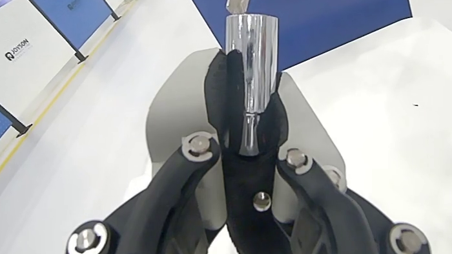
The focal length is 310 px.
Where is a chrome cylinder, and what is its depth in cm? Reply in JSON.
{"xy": [250, 33], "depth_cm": 10.6}
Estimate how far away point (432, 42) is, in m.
0.50
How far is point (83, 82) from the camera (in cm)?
350.2
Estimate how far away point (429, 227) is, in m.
0.30
